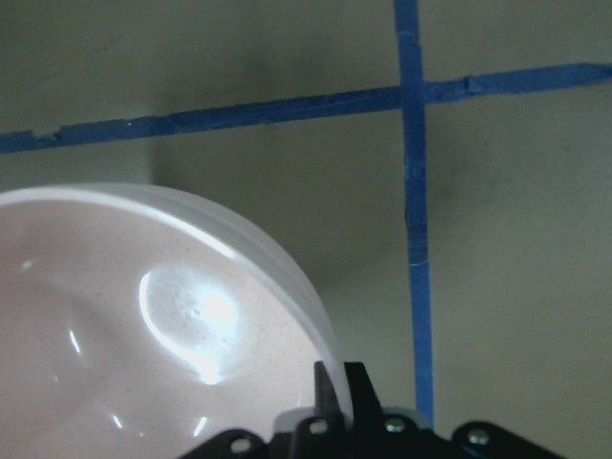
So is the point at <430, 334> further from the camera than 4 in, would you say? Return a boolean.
True
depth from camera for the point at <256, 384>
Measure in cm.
The camera is 19.1 cm from the point at <256, 384>.
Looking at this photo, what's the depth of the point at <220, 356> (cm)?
Maybe 19.6 cm.
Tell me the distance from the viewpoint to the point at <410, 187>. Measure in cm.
Close to 21.2 cm.
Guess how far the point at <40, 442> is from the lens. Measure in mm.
Looks like 179 mm.
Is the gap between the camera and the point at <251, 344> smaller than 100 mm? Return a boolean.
False
